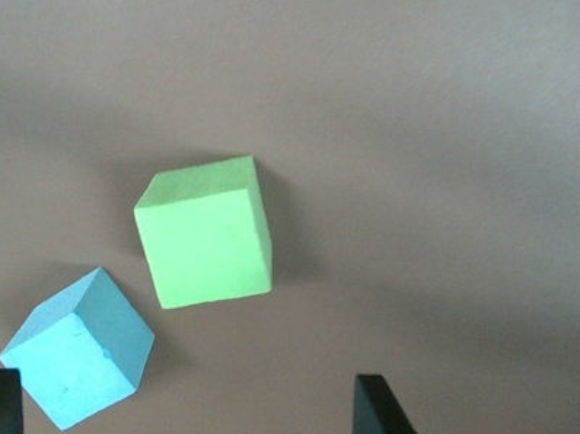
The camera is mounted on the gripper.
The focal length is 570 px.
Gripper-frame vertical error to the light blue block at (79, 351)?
down 4.5 cm
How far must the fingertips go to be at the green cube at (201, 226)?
13.5 cm
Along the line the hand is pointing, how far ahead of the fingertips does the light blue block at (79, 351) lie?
15.6 cm
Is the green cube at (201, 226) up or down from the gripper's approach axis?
up
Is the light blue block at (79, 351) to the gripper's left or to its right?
left
